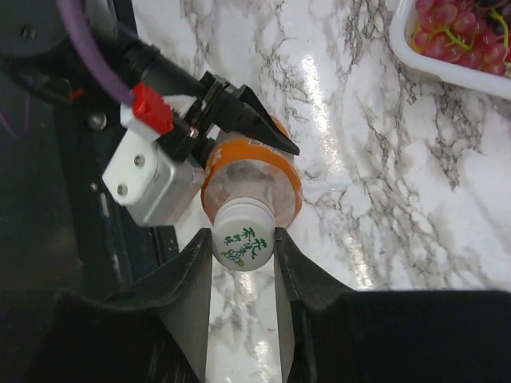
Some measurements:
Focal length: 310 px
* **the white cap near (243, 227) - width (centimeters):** 2.6
